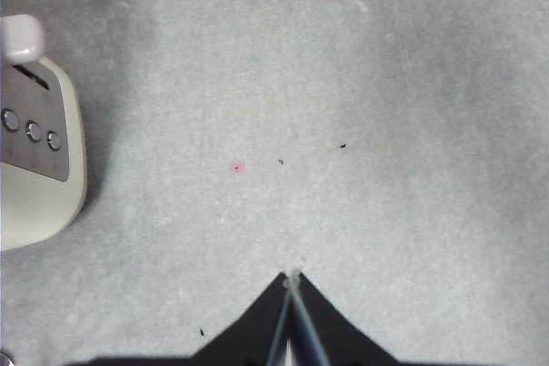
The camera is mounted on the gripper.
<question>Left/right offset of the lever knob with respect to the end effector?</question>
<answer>Left: 0.152 m.</answer>
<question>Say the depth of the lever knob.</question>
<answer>Approximately 0.227 m.</answer>
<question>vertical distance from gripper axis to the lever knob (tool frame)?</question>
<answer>Up: 0.075 m.</answer>
